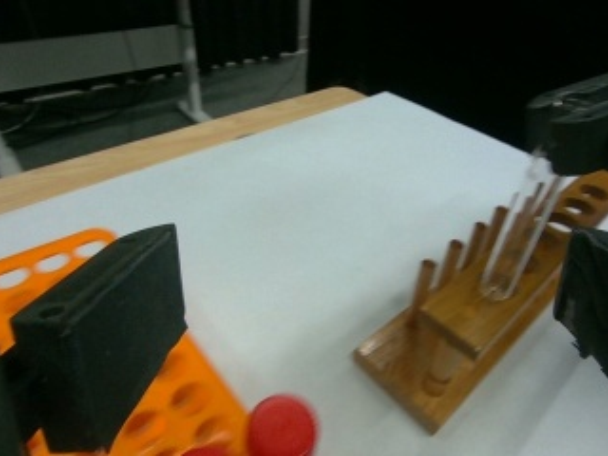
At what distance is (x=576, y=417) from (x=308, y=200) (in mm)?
276

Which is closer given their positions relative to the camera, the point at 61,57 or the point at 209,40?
the point at 61,57

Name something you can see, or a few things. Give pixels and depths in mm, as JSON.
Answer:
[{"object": "wooden rack", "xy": [460, 333], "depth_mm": 190}]

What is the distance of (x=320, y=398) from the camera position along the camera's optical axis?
0.252 meters

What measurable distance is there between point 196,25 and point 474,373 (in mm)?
2274

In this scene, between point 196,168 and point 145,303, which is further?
point 196,168

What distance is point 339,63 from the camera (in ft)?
4.758

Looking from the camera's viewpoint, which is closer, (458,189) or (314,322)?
(314,322)

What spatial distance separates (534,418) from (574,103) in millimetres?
196

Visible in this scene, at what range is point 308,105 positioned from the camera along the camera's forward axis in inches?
25.10

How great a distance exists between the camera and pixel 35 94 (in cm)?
187.2

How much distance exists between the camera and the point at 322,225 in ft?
1.256

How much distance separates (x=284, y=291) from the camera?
31.8 centimetres

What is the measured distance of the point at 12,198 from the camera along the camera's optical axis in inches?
16.42

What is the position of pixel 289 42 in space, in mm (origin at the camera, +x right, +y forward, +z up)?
(-84, 2561, 1151)

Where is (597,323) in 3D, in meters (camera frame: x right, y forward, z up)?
(0.055, 0.074, -0.018)

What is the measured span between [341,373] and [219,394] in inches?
3.59

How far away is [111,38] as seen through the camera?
1534 millimetres
